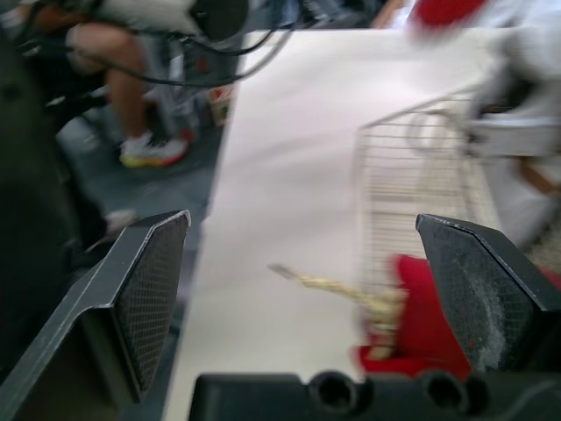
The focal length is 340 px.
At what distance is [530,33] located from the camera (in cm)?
16.3

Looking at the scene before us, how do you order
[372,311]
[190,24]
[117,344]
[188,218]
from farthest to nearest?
[190,24], [372,311], [188,218], [117,344]

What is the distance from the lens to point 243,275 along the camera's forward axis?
0.320m

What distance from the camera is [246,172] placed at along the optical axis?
40.2cm

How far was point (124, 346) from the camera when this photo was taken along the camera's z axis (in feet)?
0.206

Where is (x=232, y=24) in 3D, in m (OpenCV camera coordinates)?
(-0.046, -0.168, 0.306)

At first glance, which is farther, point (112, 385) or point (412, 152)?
point (412, 152)

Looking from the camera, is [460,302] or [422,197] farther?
[422,197]

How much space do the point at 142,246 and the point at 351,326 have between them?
241 mm

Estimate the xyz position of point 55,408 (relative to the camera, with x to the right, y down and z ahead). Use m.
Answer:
(-0.036, 0.031, 0.053)

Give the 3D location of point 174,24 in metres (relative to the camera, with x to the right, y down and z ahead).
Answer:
(-0.099, -0.168, 0.306)

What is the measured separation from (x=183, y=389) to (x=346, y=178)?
0.258 m

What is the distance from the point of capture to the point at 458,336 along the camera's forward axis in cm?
8.1

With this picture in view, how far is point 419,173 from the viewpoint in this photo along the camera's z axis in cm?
37.5

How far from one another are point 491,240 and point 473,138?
16.0 cm

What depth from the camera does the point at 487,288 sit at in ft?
0.233

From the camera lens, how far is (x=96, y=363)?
0.200 feet

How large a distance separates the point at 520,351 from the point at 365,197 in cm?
30.4

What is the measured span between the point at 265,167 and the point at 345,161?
0.094 m

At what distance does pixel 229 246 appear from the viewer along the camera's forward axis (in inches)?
13.43

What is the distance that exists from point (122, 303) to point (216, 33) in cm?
30.3

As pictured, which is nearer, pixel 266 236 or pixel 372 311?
pixel 372 311

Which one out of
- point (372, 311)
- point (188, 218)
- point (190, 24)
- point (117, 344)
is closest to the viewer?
point (117, 344)
